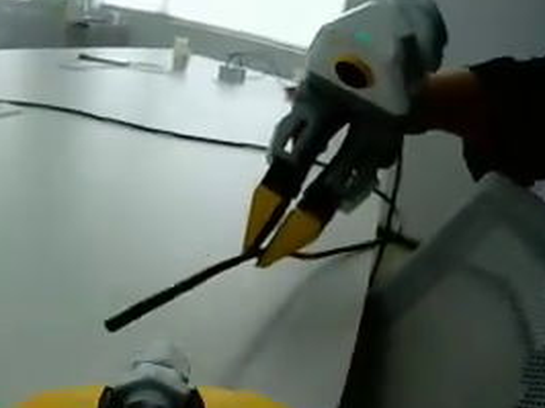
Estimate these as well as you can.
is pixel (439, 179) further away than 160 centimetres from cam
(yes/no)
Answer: yes
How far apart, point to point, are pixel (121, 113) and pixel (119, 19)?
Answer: 238.5 centimetres
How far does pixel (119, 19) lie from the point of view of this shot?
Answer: 270.6 centimetres
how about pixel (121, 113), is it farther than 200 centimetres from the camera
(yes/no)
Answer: no
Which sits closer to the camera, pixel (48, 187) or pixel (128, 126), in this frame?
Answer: pixel (48, 187)
